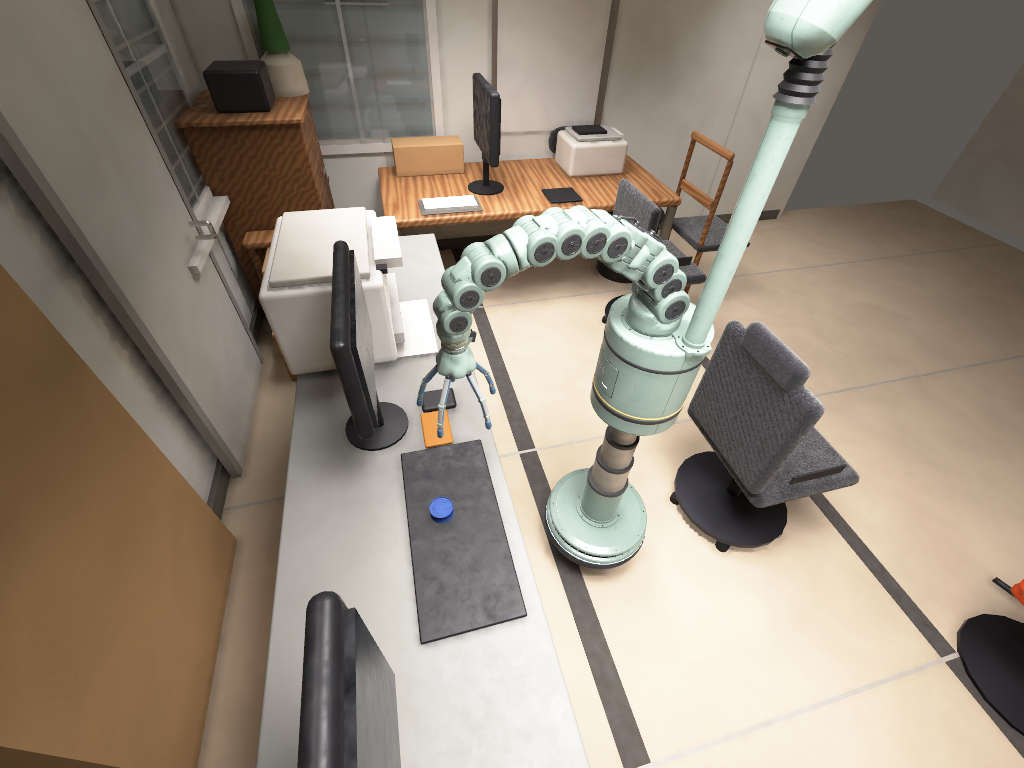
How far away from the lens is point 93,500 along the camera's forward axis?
124.9 centimetres

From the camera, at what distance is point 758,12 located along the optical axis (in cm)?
339.1

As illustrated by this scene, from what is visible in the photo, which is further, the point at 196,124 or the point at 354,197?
the point at 354,197

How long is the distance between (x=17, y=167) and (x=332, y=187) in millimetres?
2428

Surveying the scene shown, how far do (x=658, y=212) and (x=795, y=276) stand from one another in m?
2.251

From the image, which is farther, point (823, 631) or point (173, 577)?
point (823, 631)

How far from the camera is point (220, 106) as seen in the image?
2455mm

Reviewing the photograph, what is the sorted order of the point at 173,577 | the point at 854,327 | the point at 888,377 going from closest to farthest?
the point at 173,577
the point at 888,377
the point at 854,327

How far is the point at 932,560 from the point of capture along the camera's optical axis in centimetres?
213.7

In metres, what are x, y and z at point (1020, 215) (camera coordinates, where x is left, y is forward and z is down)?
(-5.250, 4.624, -1.740)

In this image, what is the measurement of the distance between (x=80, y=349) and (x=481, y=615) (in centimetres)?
153.4

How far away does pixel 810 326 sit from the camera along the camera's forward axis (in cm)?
343.9

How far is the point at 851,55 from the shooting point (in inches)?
149.48

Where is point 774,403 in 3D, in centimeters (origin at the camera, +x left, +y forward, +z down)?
(-88.7, 151.4, 6.6)

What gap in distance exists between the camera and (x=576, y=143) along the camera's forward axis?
3.224m

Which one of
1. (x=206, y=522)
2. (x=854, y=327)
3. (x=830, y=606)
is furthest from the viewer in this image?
(x=854, y=327)

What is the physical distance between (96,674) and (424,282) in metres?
1.824

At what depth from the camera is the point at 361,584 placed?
123.0 cm

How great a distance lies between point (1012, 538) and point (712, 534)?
5.128ft

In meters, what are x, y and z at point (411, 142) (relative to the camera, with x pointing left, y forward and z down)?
(0.718, 3.198, -1.725)

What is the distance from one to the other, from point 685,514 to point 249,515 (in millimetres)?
2153

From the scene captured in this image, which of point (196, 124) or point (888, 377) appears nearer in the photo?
point (196, 124)

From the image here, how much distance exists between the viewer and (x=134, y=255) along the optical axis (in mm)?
1700
